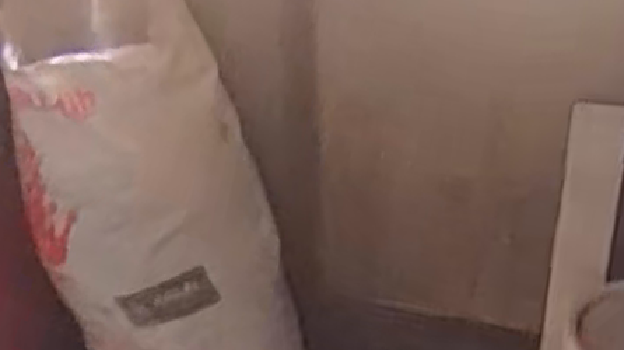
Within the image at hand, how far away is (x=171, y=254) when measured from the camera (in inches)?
67.57

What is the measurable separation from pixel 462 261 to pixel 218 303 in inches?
22.96

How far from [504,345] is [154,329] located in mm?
717

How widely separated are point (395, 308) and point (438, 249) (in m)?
0.150

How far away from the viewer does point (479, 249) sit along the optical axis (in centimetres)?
204.2

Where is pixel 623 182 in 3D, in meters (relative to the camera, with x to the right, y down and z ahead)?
(0.512, 0.013, 1.773)

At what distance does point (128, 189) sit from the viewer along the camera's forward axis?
5.537 feet

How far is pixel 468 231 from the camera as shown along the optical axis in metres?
2.082

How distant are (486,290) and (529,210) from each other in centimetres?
19.8

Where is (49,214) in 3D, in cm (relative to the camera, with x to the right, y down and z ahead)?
(-41.9, 6.4, 165.5)

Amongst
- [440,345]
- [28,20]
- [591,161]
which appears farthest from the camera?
[440,345]

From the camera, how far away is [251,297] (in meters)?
1.750

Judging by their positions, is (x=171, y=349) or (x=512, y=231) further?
(x=512, y=231)

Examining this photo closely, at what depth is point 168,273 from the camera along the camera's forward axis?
5.635 ft

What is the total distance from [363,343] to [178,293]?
0.613 m

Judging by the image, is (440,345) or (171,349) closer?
(171,349)

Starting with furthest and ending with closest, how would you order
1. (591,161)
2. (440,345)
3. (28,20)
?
(440,345) > (591,161) > (28,20)

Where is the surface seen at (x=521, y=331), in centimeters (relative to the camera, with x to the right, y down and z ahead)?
(38.1, 28.5, 194.6)

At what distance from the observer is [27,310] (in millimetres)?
1937

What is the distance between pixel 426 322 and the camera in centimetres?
211.7

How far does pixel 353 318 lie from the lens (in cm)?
221.1

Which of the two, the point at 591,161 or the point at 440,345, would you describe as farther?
the point at 440,345

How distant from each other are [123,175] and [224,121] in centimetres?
18.9
